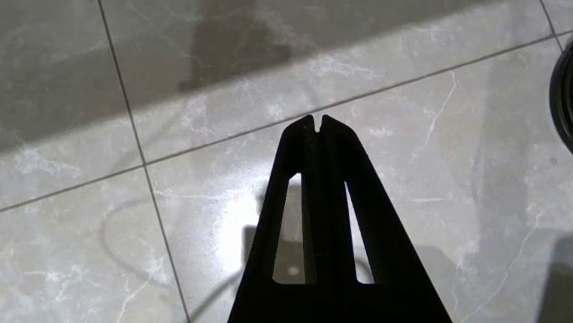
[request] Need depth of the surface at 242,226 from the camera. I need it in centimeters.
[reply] 65.3 centimeters
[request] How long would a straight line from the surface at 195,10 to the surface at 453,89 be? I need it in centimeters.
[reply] 38.3 centimeters
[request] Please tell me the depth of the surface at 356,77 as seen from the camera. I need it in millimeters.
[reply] 692 millimeters
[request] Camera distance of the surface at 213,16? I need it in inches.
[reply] 27.6 inches
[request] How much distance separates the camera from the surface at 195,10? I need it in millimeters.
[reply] 703 millimeters
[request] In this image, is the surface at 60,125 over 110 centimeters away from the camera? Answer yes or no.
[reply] No
